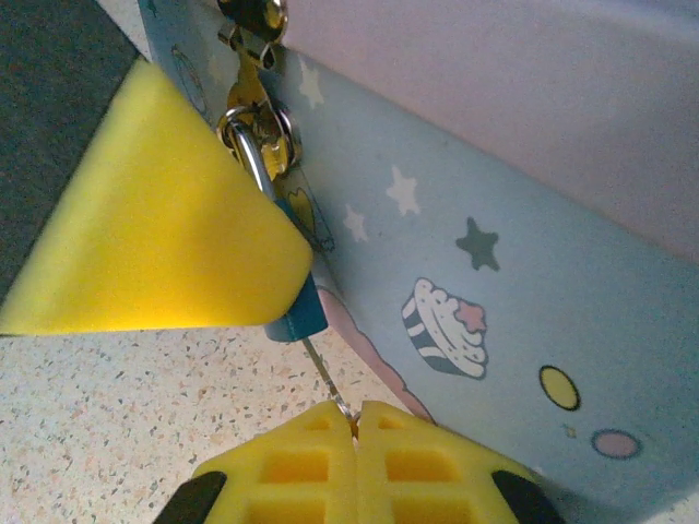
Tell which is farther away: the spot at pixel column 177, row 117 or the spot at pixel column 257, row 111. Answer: the spot at pixel column 257, row 111
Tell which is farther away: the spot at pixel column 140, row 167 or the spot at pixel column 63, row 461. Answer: the spot at pixel column 63, row 461
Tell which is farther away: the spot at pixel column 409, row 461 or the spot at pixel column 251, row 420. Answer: the spot at pixel column 251, row 420
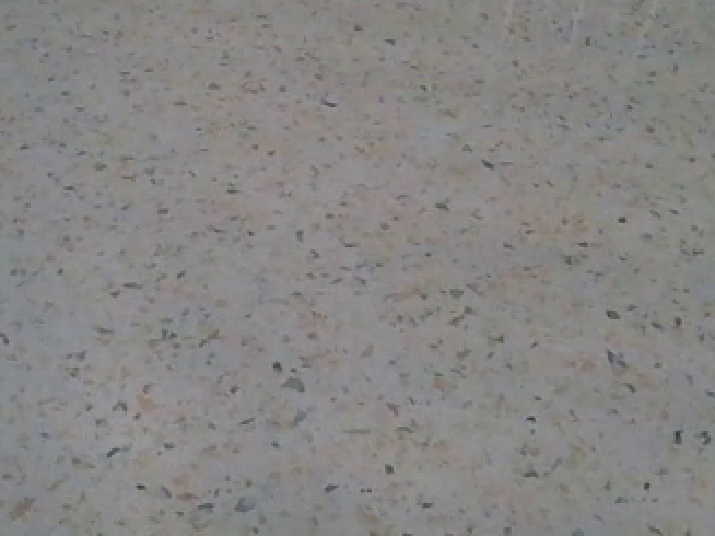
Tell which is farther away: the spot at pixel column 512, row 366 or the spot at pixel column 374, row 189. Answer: the spot at pixel column 374, row 189
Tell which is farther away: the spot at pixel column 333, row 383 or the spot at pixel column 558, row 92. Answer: the spot at pixel column 558, row 92
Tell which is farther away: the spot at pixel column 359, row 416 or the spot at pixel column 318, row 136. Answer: the spot at pixel column 318, row 136
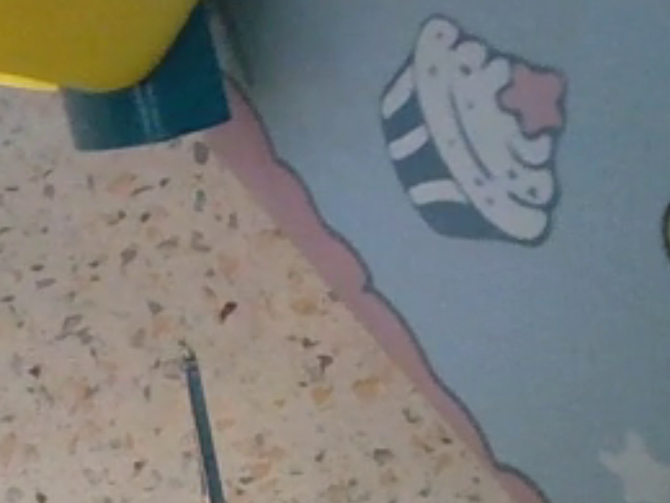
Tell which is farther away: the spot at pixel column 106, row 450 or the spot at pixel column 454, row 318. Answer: the spot at pixel column 106, row 450
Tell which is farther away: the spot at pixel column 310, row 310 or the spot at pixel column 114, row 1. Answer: the spot at pixel column 310, row 310
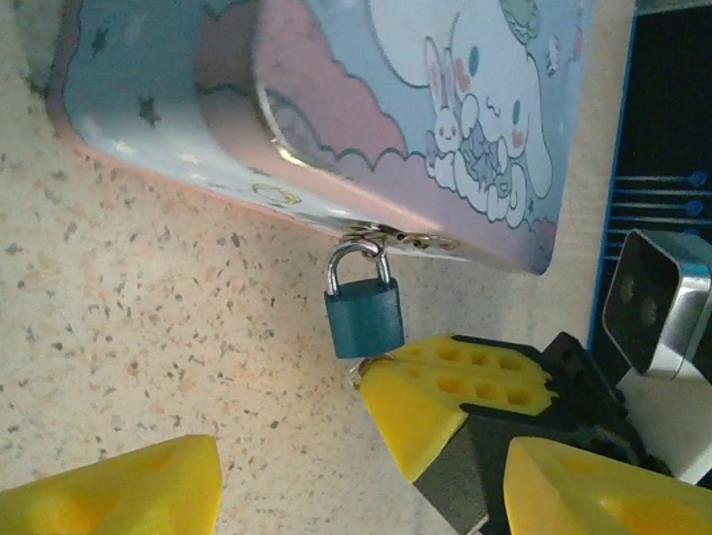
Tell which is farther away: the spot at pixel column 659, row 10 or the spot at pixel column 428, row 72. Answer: the spot at pixel column 659, row 10
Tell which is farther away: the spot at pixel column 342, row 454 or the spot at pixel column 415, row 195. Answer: the spot at pixel column 342, row 454
